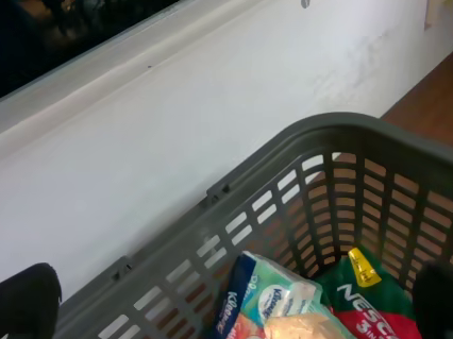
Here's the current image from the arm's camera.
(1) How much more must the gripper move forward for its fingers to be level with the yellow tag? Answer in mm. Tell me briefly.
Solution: 268 mm in the pointing direction.
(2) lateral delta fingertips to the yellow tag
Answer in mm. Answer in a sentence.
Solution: That's 155 mm right.
